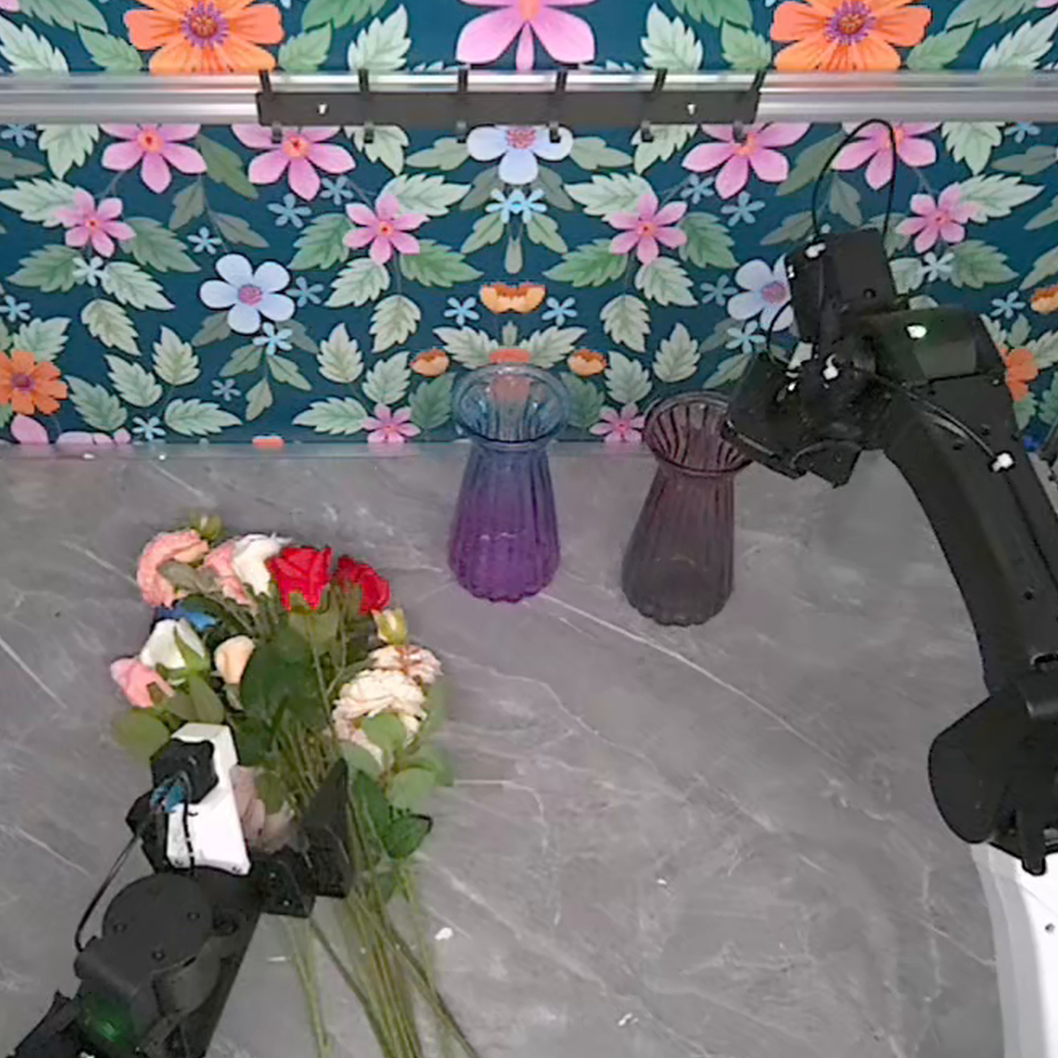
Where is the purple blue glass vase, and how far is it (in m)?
(504, 486), 0.970 m
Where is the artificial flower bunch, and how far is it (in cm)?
(290, 663), 96.7 cm
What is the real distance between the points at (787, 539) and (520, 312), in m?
0.340
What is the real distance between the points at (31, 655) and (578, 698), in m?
0.495
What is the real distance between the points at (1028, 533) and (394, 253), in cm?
63.7
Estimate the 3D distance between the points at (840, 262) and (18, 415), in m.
0.843
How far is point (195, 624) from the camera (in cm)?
102.2
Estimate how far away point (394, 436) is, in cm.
125.0
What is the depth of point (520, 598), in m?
1.088
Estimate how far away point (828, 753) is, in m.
1.002
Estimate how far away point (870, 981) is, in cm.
88.2
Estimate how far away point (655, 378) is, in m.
1.195
